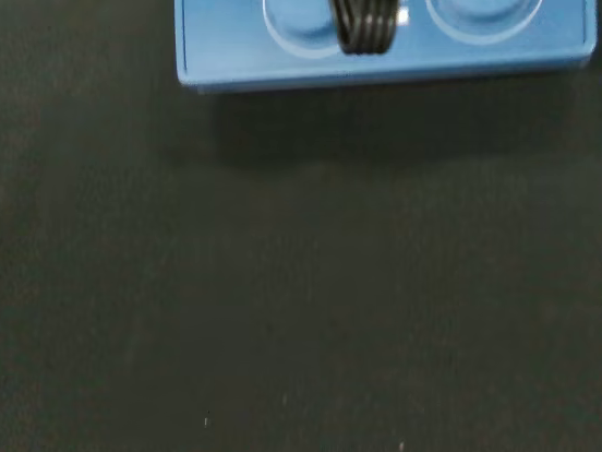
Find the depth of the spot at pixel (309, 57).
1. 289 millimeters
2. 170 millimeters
1
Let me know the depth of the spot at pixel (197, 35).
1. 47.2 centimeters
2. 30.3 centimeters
2
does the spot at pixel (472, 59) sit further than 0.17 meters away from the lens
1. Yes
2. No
1
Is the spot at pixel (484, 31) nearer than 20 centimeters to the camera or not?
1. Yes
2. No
2
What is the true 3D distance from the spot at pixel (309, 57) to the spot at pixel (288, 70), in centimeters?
1.1 centimeters.
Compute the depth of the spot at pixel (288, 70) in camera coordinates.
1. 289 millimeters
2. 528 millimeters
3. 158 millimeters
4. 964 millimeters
1
